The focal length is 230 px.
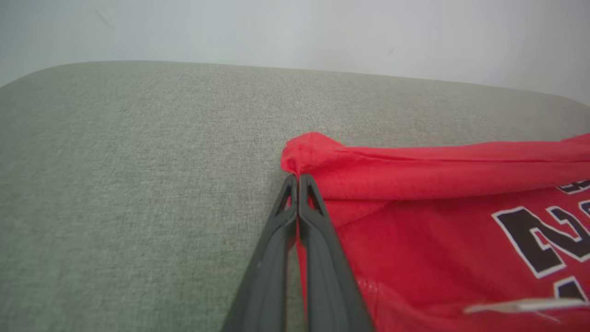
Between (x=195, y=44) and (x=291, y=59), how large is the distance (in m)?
0.191

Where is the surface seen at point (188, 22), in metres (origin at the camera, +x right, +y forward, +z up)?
(-0.190, 0.406, 0.255)

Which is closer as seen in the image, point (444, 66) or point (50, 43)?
point (50, 43)

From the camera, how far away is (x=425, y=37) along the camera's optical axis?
0.479m

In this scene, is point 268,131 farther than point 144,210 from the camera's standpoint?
Yes

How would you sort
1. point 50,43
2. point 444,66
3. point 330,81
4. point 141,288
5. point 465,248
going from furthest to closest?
1. point 444,66
2. point 50,43
3. point 330,81
4. point 465,248
5. point 141,288

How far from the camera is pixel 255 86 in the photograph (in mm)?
250

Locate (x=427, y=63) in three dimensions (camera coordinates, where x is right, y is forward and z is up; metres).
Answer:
(0.324, 0.521, 0.231)

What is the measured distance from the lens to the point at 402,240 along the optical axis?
0.124m

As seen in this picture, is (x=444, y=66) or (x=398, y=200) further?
(x=444, y=66)

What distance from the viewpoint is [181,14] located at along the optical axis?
397 mm

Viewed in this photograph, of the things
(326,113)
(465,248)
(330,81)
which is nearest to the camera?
(465,248)

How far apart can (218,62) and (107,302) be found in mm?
455

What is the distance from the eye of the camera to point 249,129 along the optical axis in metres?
0.183

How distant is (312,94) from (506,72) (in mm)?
650

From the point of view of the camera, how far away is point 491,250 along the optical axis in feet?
0.408

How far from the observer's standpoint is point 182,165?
0.490 feet

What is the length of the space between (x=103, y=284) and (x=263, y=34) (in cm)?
45.6

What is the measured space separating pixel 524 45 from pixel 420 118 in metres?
0.582

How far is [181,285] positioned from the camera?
0.102m

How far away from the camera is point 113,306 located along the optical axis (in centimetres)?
9.3

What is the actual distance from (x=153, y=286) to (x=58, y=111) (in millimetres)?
193

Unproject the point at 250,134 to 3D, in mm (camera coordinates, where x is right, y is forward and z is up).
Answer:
(-33, 180, 21)
